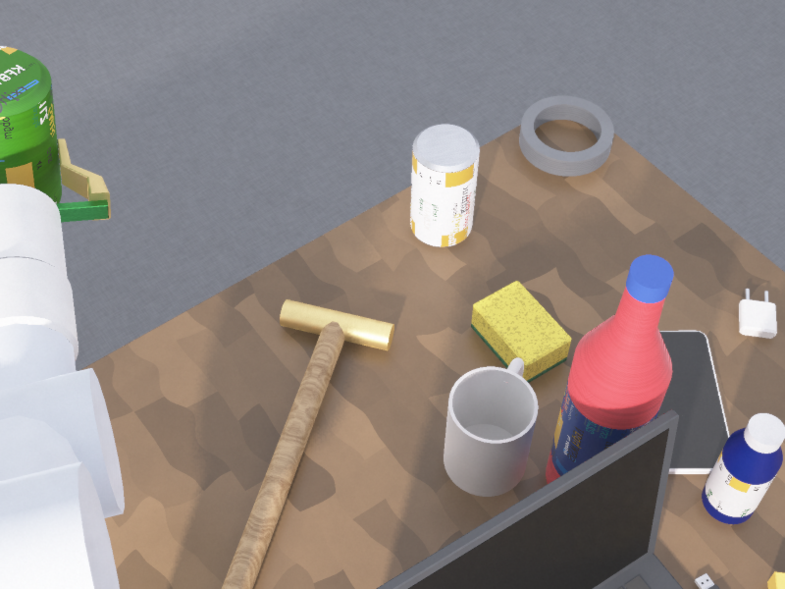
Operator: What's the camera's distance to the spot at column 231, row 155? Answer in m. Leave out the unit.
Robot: 2.178
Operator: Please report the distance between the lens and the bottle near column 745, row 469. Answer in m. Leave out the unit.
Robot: 0.915
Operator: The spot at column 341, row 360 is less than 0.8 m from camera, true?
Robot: no
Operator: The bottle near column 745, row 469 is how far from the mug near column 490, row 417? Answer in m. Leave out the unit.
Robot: 0.232
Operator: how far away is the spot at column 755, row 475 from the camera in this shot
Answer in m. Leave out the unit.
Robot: 0.914
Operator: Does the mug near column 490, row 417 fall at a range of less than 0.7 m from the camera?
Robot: no
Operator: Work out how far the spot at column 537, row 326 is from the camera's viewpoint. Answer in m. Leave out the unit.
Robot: 1.066
